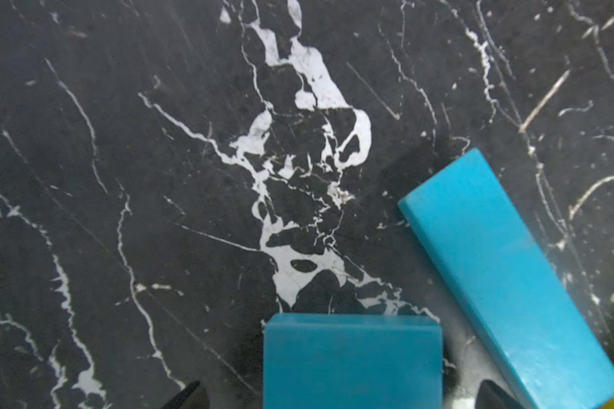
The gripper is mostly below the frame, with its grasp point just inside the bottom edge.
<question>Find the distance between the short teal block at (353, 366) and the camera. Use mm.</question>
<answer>about 91 mm</answer>
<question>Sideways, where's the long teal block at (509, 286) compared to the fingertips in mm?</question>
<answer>53 mm to the right</answer>
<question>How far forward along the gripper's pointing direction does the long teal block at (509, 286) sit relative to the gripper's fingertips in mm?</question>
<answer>about 11 mm</answer>
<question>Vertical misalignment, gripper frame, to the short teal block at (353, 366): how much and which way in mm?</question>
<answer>12 mm up</answer>
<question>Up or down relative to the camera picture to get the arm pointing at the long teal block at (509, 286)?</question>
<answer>up</answer>
